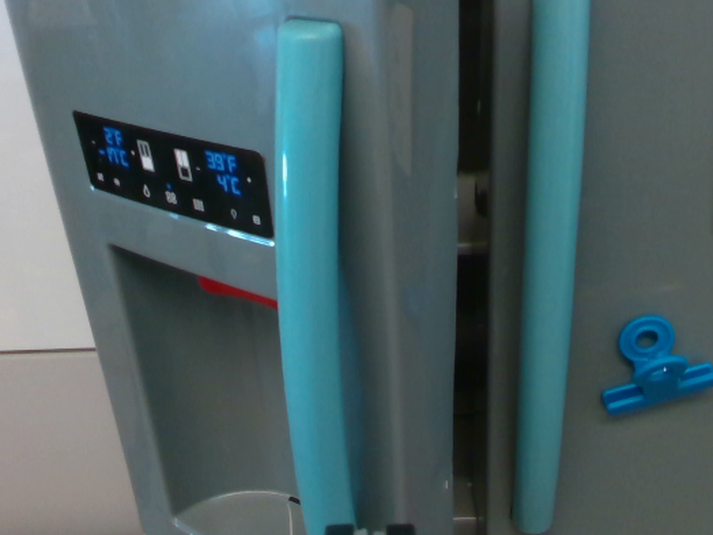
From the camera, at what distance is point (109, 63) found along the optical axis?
11.04 inches

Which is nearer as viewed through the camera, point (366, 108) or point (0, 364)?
point (366, 108)

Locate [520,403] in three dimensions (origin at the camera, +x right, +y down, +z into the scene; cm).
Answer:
(6.7, 5.6, 33.7)

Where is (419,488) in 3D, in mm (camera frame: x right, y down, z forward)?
(23, 79, 295)

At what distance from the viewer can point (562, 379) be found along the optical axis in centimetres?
32.2

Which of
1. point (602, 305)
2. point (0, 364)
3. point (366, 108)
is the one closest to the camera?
point (366, 108)

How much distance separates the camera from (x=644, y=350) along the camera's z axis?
0.329 meters

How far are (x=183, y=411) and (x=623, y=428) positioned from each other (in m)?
0.193

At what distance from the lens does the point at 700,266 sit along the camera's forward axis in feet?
1.037

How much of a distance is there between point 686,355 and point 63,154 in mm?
255

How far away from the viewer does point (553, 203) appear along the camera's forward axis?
0.290 metres

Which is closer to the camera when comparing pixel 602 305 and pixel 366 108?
pixel 366 108

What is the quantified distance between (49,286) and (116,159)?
0.336 m

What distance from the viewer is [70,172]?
1.055 ft

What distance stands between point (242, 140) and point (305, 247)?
0.046 meters

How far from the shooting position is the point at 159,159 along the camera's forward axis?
0.286 meters

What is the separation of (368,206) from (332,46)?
0.147 ft

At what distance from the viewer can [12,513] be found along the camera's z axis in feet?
2.271

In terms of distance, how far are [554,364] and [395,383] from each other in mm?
82

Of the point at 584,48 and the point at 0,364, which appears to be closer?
the point at 584,48

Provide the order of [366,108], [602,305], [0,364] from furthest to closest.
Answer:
[0,364], [602,305], [366,108]

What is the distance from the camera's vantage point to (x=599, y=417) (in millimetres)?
350

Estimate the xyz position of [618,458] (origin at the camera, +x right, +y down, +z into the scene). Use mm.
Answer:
(114, 83, 360)
